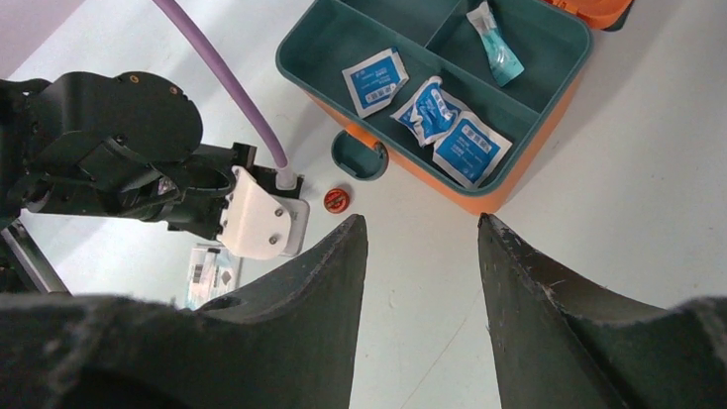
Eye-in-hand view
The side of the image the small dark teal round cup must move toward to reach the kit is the right.
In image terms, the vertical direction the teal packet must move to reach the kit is down.
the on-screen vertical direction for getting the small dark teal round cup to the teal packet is up
